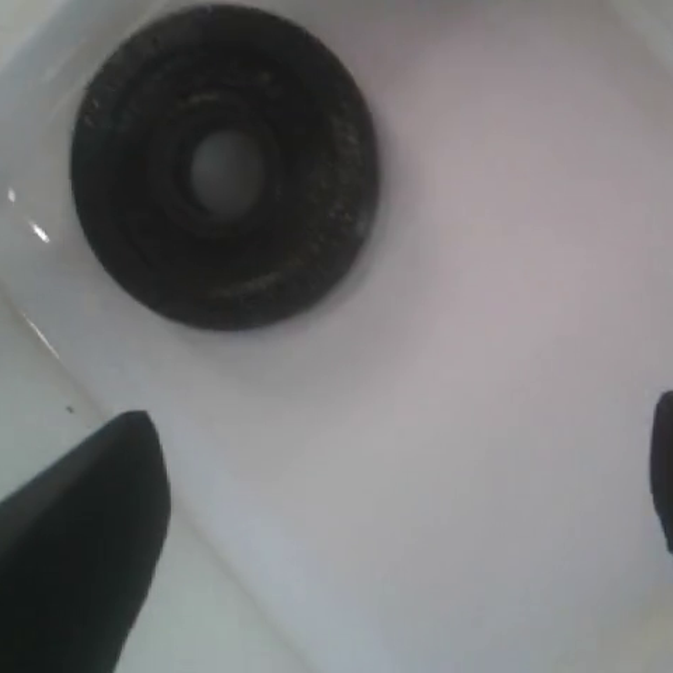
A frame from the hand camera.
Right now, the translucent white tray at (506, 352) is 9.3 cm from the gripper tips.
